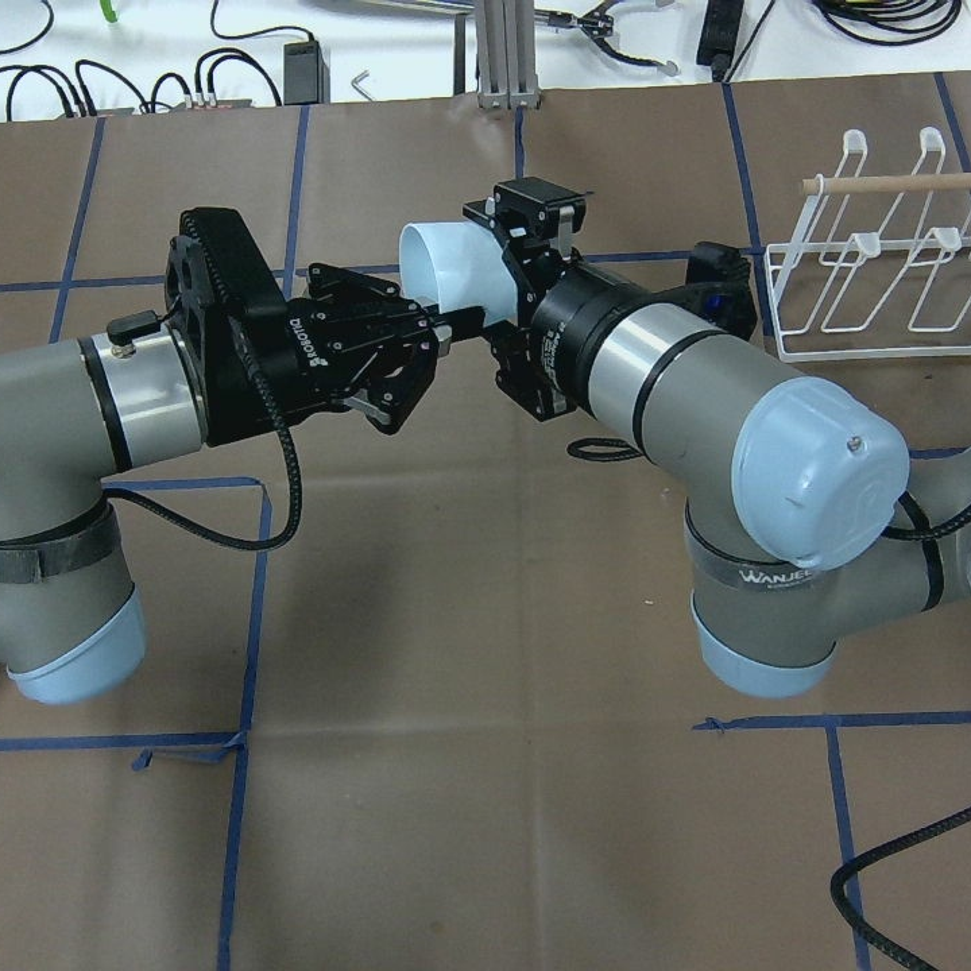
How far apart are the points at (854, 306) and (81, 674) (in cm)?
77.0
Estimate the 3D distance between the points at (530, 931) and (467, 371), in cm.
50.5
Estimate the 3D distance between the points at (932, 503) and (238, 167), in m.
0.855
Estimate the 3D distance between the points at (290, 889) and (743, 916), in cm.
35.3
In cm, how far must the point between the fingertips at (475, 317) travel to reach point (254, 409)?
16.1
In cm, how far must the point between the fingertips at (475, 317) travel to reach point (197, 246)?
19.1
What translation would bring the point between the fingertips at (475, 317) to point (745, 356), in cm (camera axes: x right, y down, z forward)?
13.1, 4.7, -16.2
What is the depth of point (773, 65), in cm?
118.2
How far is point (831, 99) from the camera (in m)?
1.049
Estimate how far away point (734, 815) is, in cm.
74.7
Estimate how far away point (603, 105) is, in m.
1.059
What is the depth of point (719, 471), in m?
0.423
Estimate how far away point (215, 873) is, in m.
0.752
